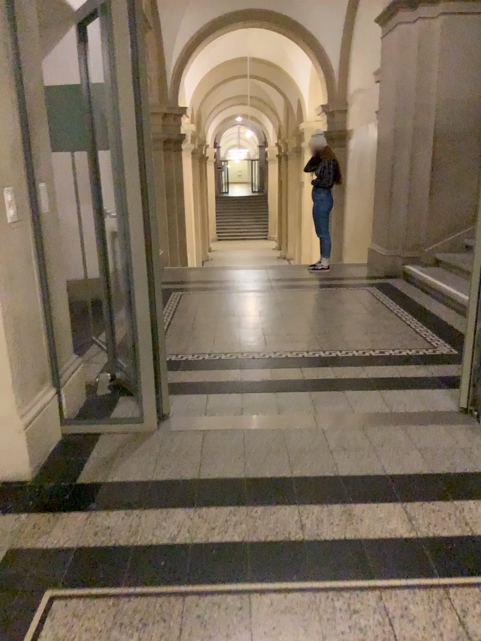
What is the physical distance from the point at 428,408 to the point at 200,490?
1418 mm

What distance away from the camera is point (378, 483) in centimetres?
219

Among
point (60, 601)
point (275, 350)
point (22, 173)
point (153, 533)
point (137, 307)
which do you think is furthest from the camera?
point (275, 350)

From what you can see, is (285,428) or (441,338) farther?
(441,338)

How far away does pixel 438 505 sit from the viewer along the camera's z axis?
6.63 feet

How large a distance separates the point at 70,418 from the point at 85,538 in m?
0.99

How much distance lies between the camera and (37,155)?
2.46 m

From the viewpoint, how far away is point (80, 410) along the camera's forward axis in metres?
2.90

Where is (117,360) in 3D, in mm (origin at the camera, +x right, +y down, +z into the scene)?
(-801, 310, 3482)

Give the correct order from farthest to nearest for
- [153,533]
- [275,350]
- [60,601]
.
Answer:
[275,350], [153,533], [60,601]

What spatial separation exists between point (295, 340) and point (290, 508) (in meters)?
2.12

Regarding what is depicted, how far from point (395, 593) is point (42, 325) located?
1.83m

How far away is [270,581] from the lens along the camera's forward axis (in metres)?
1.69

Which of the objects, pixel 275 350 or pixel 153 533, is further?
pixel 275 350

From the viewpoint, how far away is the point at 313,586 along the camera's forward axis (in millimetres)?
1659

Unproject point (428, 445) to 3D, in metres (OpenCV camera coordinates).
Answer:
(0.88, 0.62, 2.48)

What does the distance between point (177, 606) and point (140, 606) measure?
114 millimetres

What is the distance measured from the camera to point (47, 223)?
252cm

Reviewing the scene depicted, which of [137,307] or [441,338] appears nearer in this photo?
[137,307]

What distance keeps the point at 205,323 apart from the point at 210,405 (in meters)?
1.65

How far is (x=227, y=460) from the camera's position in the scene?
239cm

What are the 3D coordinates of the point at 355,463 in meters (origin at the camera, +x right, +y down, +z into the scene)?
(0.52, 0.66, 2.35)

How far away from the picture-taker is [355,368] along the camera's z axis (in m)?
3.49
